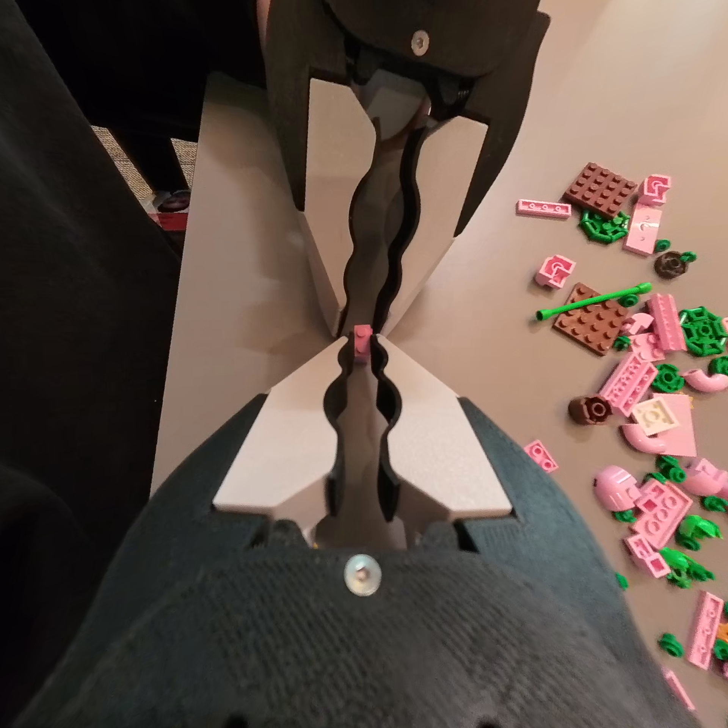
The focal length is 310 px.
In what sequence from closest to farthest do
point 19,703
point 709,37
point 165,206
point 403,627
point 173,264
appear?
point 403,627, point 19,703, point 173,264, point 709,37, point 165,206

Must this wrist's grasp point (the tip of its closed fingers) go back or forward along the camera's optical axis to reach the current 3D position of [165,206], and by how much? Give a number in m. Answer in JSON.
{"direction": "forward", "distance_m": 0.187}

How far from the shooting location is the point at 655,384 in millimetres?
166

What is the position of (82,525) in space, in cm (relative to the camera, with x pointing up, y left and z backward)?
(-7.1, 12.3, -13.4)

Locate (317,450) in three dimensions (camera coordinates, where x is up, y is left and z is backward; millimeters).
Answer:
(-22, 12, -76)

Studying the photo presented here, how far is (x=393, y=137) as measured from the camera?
147mm

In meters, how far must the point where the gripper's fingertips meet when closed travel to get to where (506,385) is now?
0.084

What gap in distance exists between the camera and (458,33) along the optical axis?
97mm

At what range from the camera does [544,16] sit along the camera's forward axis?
10.1cm

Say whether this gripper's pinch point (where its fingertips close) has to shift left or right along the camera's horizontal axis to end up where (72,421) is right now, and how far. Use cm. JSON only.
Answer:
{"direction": "left", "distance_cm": 12.7}

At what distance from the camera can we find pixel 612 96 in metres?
0.209

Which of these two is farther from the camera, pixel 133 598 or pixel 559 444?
pixel 559 444

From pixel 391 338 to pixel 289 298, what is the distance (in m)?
0.062

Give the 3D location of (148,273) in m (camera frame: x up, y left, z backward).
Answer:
(0.052, 0.124, -0.176)

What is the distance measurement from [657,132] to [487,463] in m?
0.276

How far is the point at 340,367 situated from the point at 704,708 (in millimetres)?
227

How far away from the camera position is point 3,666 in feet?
0.382

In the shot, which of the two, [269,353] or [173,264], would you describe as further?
[173,264]

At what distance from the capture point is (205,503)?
0.064 metres

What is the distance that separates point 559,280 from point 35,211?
0.847ft

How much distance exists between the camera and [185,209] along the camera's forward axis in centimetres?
32.9

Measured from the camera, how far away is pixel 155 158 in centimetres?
32.0

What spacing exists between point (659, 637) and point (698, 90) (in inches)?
13.34

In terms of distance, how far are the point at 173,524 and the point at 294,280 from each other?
141 millimetres

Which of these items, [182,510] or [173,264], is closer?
[182,510]

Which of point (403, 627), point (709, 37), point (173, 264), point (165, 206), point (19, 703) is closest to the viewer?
point (403, 627)

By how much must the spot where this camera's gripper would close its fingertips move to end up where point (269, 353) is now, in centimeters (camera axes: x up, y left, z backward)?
(-0.9, 5.2, -1.5)
